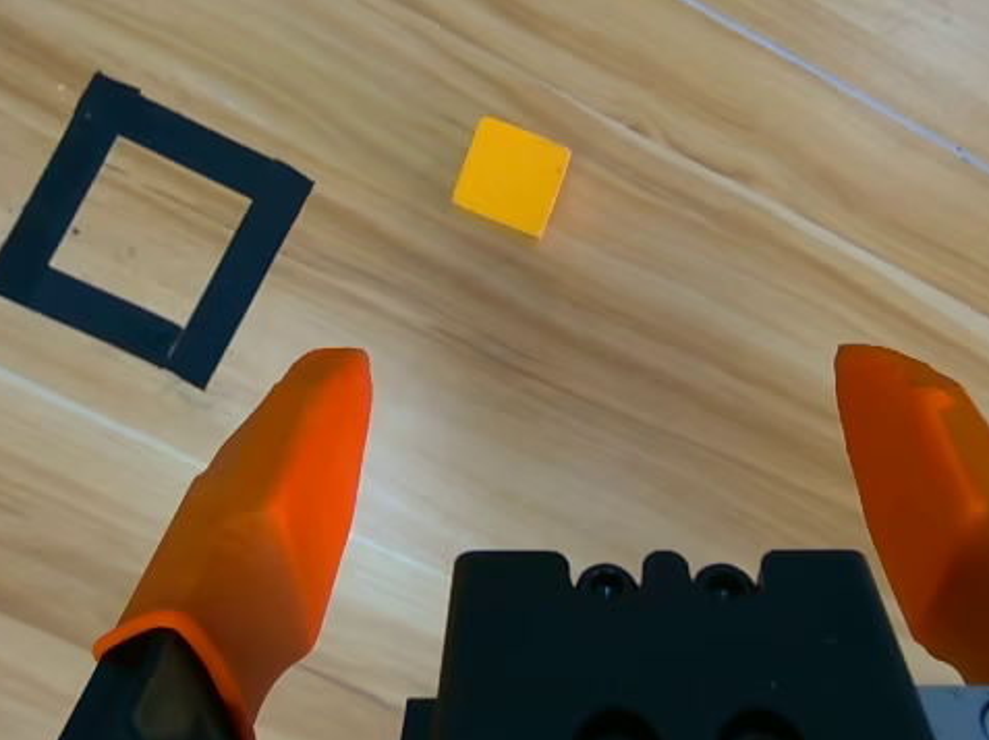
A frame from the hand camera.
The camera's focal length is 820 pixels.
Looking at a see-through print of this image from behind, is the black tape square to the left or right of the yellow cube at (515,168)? Right.
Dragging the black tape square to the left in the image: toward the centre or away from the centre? Away from the centre.
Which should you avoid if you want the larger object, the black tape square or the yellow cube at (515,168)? The yellow cube.
